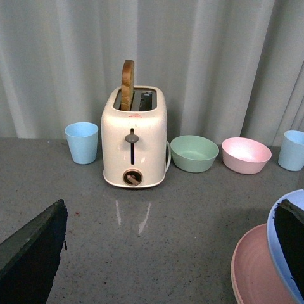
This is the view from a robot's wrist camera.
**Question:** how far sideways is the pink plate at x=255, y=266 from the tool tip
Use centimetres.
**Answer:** right by 15.7

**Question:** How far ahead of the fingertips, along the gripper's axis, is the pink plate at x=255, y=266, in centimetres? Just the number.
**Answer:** 16.9

